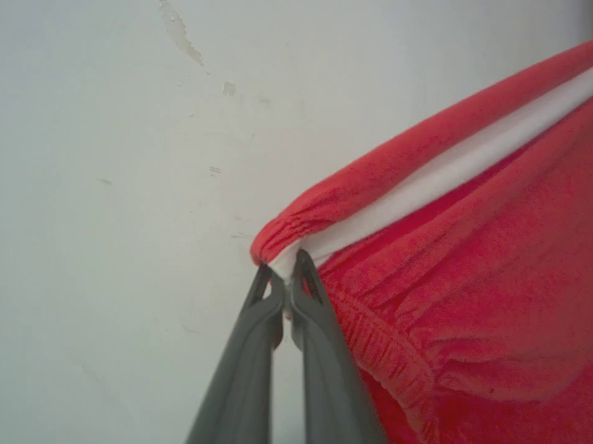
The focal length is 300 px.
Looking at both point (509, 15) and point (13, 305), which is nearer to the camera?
point (13, 305)

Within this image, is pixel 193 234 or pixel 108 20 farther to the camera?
pixel 193 234

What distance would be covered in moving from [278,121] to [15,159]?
0.30 m

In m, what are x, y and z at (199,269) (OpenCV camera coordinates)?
(-0.134, 0.066, 0.416)

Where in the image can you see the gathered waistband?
(299, 228)

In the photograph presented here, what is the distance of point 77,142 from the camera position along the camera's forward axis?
0.32 m

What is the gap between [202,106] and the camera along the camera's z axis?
37.4cm

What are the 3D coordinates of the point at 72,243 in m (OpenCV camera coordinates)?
(-0.258, 0.025, 0.341)

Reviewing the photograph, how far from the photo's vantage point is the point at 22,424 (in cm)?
35.5

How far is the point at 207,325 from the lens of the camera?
0.44 m

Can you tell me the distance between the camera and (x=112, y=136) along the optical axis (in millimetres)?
337

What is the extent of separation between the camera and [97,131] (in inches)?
13.00

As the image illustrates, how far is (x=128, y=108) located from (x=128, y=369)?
1.111ft

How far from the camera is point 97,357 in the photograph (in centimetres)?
38.0

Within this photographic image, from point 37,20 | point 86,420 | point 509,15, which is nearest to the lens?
point 37,20

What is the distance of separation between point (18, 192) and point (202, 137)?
204 mm

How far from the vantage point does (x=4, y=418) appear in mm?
344

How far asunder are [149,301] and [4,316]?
154 mm
